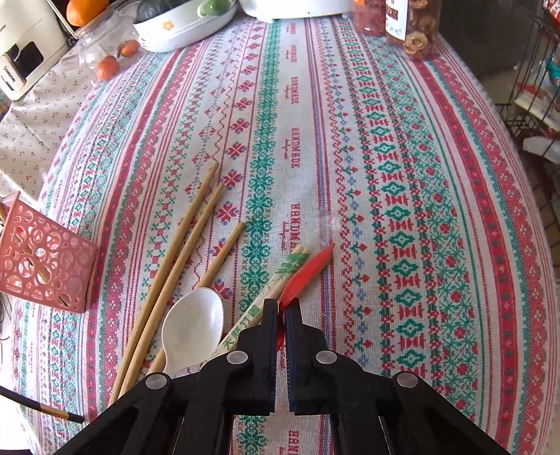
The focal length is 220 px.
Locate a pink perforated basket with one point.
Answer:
(42, 259)

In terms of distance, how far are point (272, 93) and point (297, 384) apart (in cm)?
23.5

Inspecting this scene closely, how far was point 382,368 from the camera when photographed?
0.408 ft

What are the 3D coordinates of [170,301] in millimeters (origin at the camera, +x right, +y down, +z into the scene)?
(-78, 47, 166)

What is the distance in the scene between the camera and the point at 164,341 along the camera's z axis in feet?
0.461

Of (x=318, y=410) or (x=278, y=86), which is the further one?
(x=278, y=86)

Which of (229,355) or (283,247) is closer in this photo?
(229,355)

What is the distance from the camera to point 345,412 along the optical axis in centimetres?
5.4

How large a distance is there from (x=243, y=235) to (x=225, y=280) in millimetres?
33

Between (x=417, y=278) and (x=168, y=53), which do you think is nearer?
(x=417, y=278)

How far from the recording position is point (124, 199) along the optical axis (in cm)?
21.2

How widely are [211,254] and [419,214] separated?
0.465 ft

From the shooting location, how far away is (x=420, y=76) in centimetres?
19.7

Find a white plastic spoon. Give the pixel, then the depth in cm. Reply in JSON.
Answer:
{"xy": [194, 326], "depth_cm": 14.5}

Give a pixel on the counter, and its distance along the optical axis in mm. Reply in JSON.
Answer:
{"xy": [455, 175], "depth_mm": 154}

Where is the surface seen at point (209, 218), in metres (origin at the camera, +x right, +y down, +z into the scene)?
(-0.052, -0.012, 0.184)

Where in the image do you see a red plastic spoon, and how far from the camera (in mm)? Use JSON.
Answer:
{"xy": [308, 273], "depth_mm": 140}

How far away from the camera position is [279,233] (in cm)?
16.8

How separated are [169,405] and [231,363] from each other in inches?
0.94

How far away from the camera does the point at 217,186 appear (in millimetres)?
191

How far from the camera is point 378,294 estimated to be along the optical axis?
14.1 centimetres
